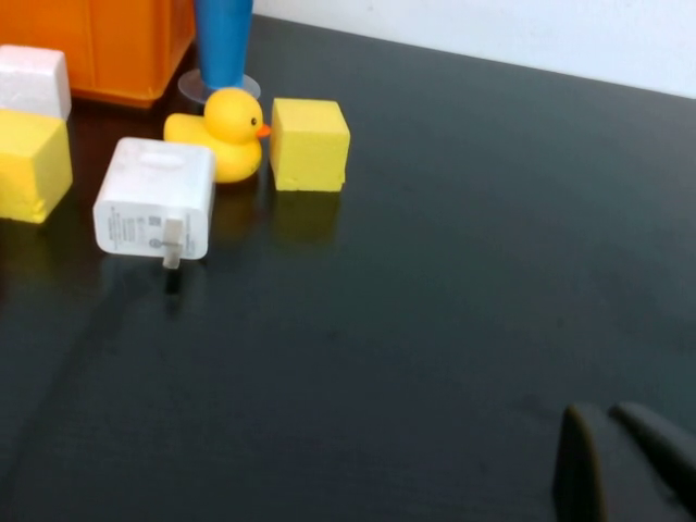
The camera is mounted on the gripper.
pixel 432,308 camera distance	32.7 centimeters
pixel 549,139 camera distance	48.7 centimeters
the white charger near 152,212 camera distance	29.7 centimeters
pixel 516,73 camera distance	56.5 centimeters
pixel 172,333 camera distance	28.3 centimeters
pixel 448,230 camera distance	37.8 centimeters
